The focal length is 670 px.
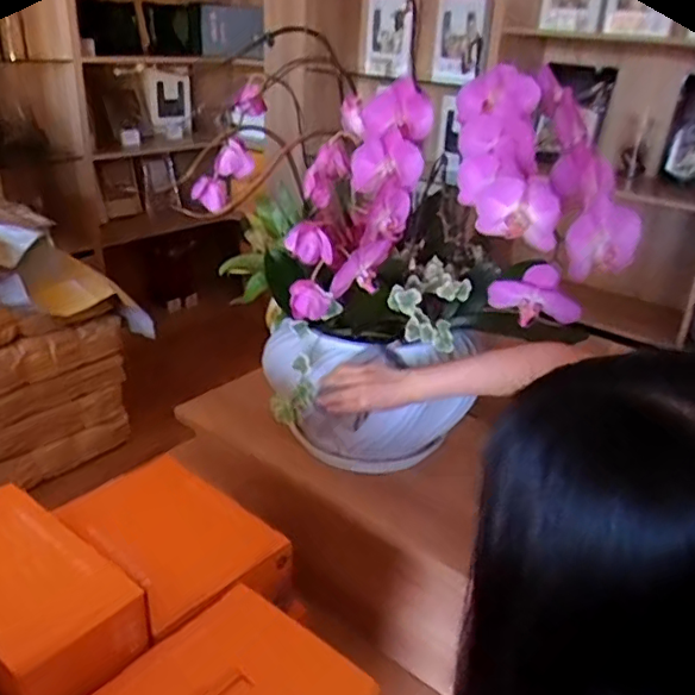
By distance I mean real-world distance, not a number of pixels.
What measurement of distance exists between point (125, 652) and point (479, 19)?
7.431ft

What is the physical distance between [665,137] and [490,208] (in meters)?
2.03

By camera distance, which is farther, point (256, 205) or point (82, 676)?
point (256, 205)

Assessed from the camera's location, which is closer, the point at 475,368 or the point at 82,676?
the point at 82,676

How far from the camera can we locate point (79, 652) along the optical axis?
2.359 ft

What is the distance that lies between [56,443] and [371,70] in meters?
1.76

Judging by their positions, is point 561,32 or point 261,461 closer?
point 261,461

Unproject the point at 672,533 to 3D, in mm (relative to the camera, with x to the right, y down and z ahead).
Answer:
(179, 103, 369)

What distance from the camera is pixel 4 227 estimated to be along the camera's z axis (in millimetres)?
1777

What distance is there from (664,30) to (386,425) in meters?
2.08

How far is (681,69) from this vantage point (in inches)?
82.36

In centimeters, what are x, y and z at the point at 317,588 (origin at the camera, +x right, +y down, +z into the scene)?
(-5.5, 43.6, 121.3)

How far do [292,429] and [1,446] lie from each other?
120.8 centimetres

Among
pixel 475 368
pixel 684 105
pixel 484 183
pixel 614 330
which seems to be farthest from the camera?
pixel 684 105

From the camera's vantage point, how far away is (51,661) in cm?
69.8

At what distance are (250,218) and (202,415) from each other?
38.3 cm

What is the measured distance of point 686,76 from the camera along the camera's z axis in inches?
83.94

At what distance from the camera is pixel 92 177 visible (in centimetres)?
246.0

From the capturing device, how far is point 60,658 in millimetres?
705

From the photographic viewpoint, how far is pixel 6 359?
1.86 metres

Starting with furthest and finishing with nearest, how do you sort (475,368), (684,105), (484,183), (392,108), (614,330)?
(684,105)
(614,330)
(475,368)
(392,108)
(484,183)

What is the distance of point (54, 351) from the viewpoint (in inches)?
77.62

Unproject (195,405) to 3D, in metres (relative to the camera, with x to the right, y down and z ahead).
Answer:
(-0.282, 0.107, 1.245)
